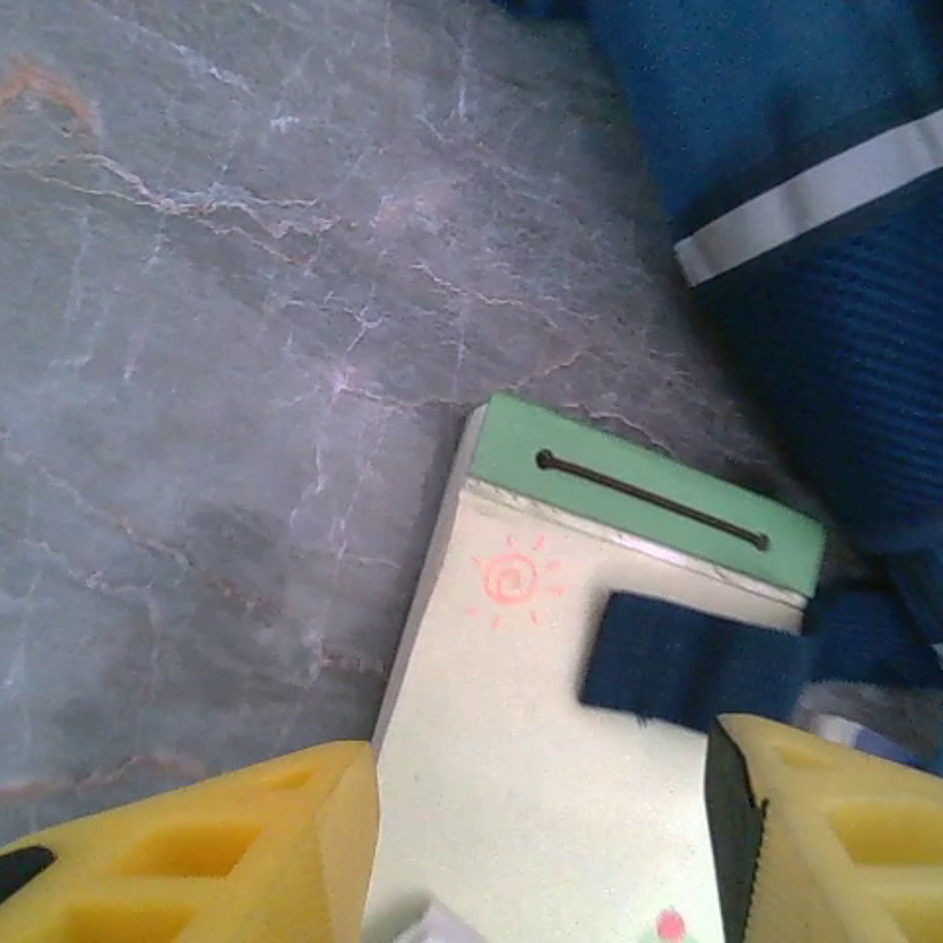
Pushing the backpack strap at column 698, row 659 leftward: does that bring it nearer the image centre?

Yes

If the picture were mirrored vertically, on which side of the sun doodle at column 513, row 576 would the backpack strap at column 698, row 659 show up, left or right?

Right

